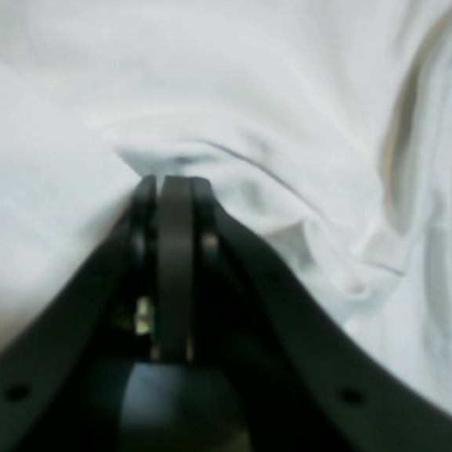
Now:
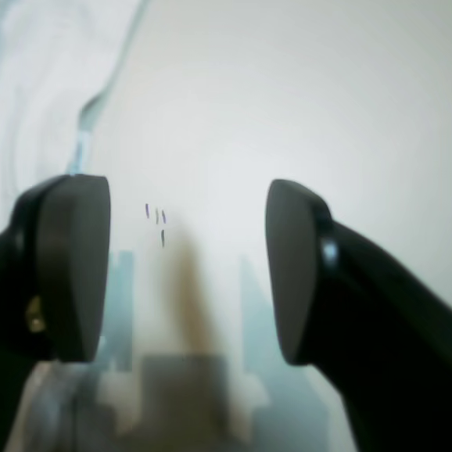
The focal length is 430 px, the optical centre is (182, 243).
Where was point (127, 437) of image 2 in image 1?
out of view
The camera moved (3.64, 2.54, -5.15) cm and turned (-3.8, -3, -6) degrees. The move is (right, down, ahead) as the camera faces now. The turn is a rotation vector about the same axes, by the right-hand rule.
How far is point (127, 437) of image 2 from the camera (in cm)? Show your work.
Match in image 1: out of view, so can't triangulate
Depth ≈ 18.5 cm
